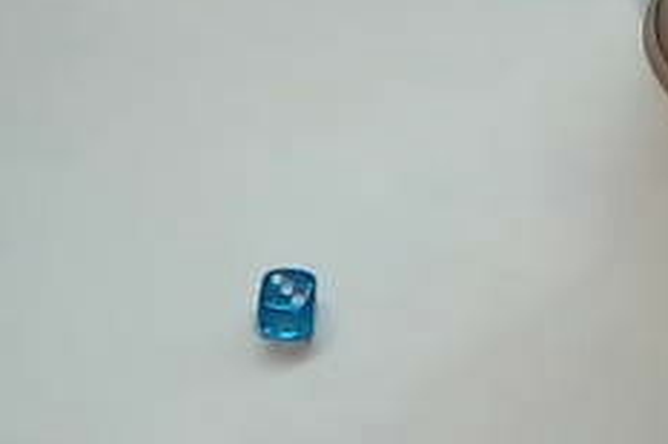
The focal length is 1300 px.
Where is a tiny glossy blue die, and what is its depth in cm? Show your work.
Pixel: (288, 296)
Edges: (288, 270), (288, 342)
Apparent size = 342 − 270 = 72 px
Physical size ≈ 1.5 cm
Distance = focal length × physical size ÷ apparent size = 1300 × 1.5 ÷ 72 = 27.1 cm
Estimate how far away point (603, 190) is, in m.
0.295
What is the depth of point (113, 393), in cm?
26.5
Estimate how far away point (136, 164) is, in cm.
29.8
